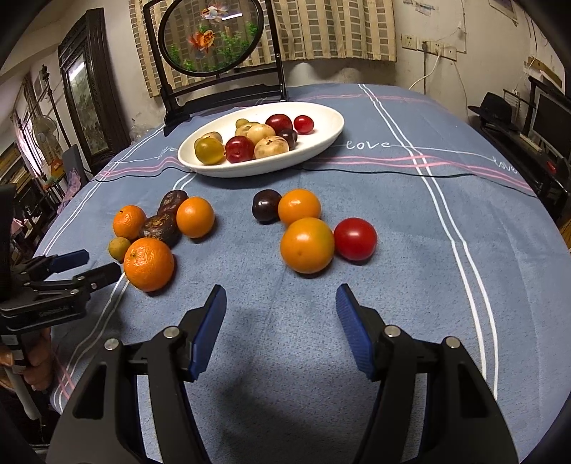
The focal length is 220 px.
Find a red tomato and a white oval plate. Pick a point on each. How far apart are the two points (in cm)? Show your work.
Red tomato: at (355, 236), depth ≈ 14.5 cm
White oval plate: at (328, 121), depth ≈ 31.4 cm
Difference in the image plane ≈ 18.2 cm
Depth difference = 31.4 - 14.5 = 16.9 cm
Total distance = √(difference in the image plane² + depth difference²) = √(18.2² + 16.9²) = 24.8 cm
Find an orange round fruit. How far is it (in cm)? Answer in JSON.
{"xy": [149, 260], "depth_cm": 14.8}
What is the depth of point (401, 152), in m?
0.245
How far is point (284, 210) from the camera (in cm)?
17.5
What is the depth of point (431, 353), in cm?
6.1
